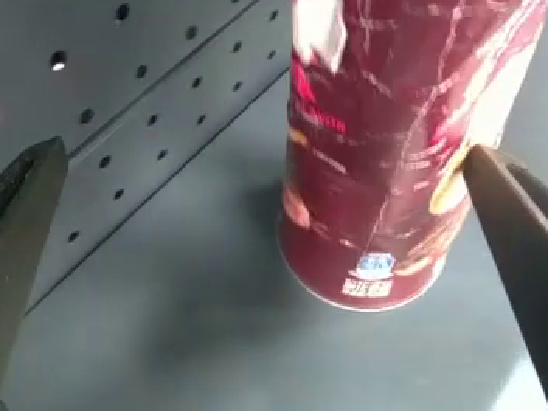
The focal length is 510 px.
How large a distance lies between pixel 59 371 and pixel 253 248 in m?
0.086

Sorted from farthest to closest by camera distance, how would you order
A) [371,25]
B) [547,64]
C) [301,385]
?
[547,64]
[301,385]
[371,25]

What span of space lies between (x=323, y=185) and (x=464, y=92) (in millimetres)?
42

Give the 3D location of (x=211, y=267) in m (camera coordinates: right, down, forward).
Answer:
(-0.025, 0.025, 0.205)

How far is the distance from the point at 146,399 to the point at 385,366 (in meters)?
0.085

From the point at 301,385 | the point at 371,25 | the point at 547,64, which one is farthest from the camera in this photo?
the point at 547,64

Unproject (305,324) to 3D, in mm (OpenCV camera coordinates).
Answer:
(11, 44, 194)

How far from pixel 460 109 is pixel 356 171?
27mm

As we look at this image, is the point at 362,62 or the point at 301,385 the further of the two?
the point at 301,385

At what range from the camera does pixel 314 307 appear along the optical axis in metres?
0.198

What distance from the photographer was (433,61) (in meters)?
0.101

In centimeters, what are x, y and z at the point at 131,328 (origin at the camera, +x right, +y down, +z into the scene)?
(-5.4, 4.6, 19.0)

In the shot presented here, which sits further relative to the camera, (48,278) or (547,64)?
(547,64)

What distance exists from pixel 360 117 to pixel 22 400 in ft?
0.492

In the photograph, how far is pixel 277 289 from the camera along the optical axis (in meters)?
0.202

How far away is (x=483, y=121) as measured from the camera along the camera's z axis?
11.8 cm

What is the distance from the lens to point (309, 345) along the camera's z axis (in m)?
0.190

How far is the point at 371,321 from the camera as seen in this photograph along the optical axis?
19.6cm

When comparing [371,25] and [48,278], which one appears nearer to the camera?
[371,25]

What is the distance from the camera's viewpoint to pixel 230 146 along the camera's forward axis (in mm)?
236

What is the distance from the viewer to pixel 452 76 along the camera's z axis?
10.4cm

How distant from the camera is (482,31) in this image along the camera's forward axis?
98 mm

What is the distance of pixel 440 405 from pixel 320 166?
101 mm
